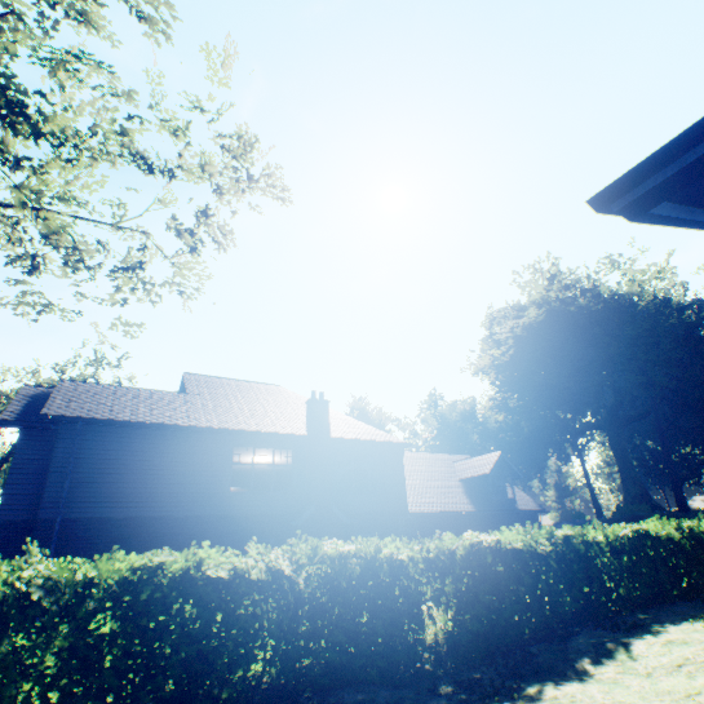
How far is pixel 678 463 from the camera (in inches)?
2040

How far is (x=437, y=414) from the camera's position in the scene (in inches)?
3002

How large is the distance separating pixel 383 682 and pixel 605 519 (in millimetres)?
34710

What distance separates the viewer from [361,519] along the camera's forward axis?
1944 centimetres

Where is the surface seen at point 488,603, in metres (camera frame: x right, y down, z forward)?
(3.23, 5.96, 9.65)

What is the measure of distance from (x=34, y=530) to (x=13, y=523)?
0.64 m

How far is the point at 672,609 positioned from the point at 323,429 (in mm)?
13813

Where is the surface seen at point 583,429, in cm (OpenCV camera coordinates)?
(2918, 986, 5147)

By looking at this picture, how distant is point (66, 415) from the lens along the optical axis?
1513cm

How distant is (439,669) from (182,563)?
5.67 metres

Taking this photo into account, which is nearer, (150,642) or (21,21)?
(21,21)

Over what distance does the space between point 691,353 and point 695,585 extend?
3621 centimetres

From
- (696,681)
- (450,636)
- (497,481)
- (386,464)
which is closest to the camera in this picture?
(696,681)

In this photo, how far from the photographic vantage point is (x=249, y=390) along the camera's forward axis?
2330cm

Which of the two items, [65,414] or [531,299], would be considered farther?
[531,299]

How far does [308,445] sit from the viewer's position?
19.3m

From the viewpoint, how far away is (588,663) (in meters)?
8.17

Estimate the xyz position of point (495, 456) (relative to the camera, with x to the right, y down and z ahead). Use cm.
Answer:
(884, 649, 2523)

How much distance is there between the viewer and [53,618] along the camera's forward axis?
19.2 feet

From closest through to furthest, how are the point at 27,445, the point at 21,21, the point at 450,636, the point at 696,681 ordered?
the point at 21,21 → the point at 696,681 → the point at 450,636 → the point at 27,445

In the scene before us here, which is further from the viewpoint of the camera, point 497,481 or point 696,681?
point 497,481

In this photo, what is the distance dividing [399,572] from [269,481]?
928 inches

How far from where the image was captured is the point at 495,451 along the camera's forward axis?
25.8 meters
